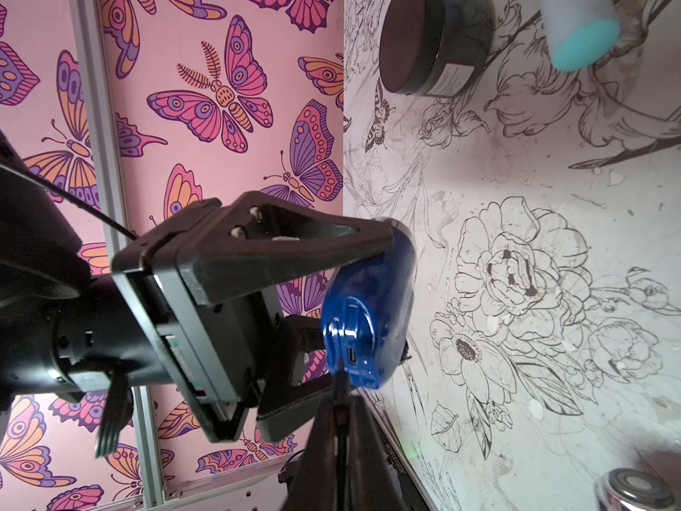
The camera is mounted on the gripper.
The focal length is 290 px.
Which of these is closer to the viewer: the black jar at (430, 44) or the black plug at (341, 382)? The black plug is the nearer one.
How far is the port at (351, 354) from me, looking through this camera? Roughly 11.0 centimetres.
please estimate depth for the surface at (56, 120) Close to 45.5 centimetres.
Find the depth of the surface at (369, 417). The depth is 8.5 centimetres.
delta depth the surface at (397, 161) vs the surface at (612, 69)? The surface at (397, 161) is 20.2 centimetres farther back.
